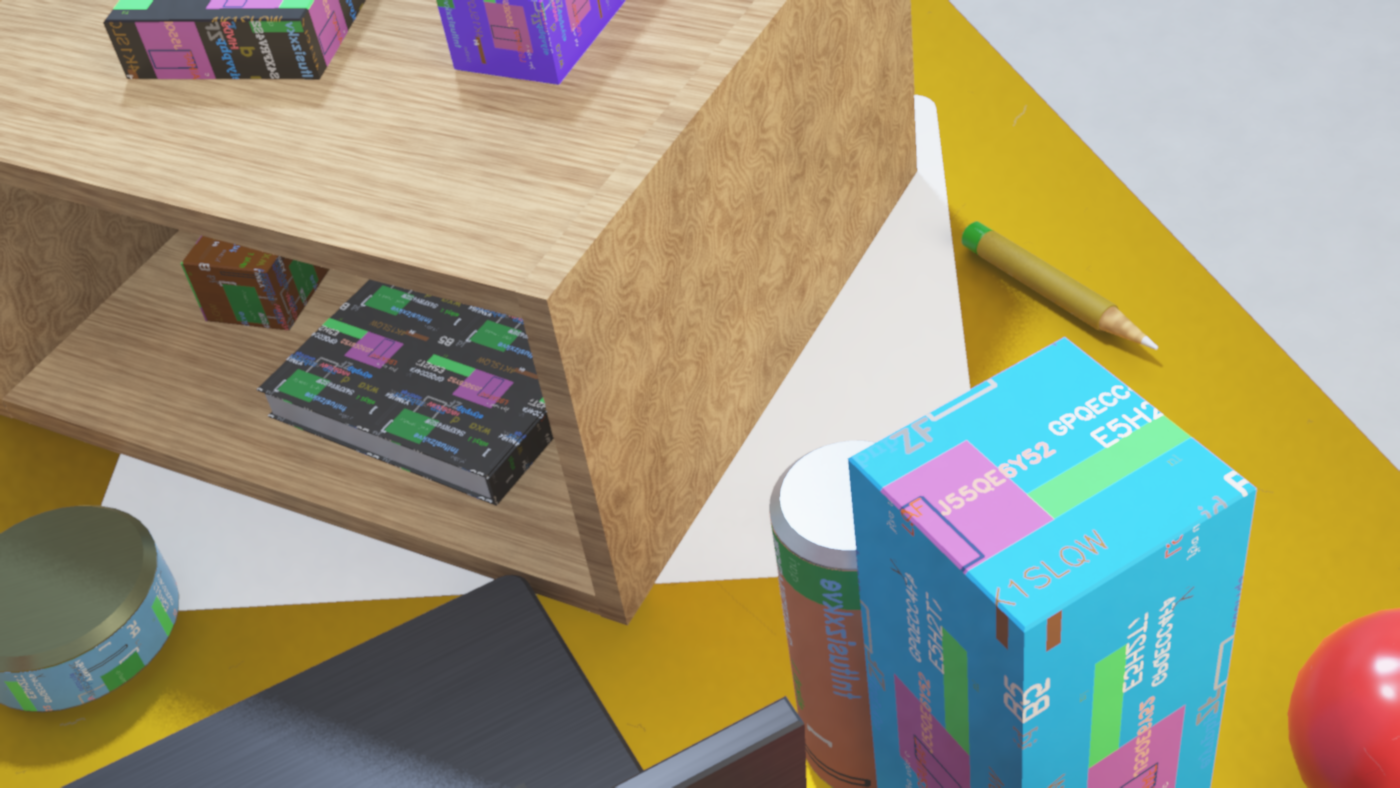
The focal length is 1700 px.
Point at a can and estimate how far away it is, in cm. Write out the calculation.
Position in the image: (79, 606)
Opposite edges: (89, 505), (89, 702)
Size in pixels = 702 - 505 = 197 px
True size ~ 8.3 cm
Distance from the camera = focal length * true size / size in pixels = 1700 * 8.3 / 197 = 71.6 cm
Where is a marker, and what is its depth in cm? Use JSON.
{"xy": [1051, 283], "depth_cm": 76.2}
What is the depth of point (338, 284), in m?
0.824
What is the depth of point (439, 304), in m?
0.775
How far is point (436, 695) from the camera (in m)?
0.639
